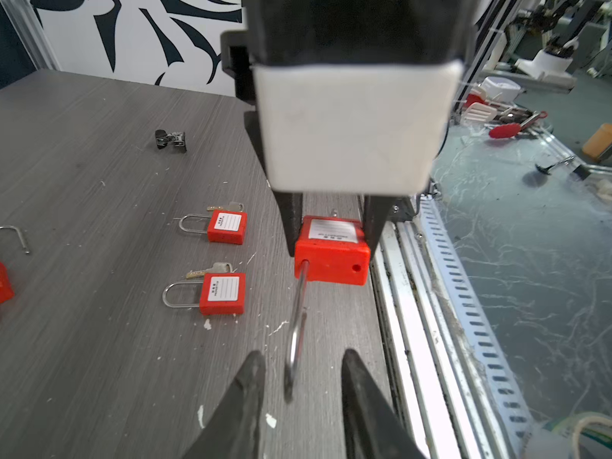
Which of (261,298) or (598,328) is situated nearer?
(261,298)

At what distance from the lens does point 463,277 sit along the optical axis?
36.0 cm

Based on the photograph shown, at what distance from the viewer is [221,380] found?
24.6cm

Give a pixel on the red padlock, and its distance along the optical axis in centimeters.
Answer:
[332,264], 13.3 centimeters

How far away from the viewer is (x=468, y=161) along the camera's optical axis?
55.4 centimetres

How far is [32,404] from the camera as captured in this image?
8.45 inches

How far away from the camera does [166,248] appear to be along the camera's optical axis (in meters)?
0.323

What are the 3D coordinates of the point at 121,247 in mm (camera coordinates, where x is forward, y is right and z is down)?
(316, -230, 20)

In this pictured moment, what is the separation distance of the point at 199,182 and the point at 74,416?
290 mm

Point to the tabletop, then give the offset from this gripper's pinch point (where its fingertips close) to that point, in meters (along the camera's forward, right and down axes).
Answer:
(83, 199), offset (0.257, -0.311, -0.087)

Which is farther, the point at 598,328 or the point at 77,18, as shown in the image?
the point at 77,18

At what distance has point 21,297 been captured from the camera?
0.263 metres

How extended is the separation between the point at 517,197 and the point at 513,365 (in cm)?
33.1

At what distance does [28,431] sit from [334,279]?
0.900ft

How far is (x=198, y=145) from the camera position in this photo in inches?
18.45

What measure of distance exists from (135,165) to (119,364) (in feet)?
0.967

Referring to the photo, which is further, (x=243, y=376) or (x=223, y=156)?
(x=223, y=156)

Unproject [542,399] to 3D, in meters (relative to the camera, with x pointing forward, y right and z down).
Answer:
(0.275, 0.243, 0.163)

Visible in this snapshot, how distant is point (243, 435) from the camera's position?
6.7cm
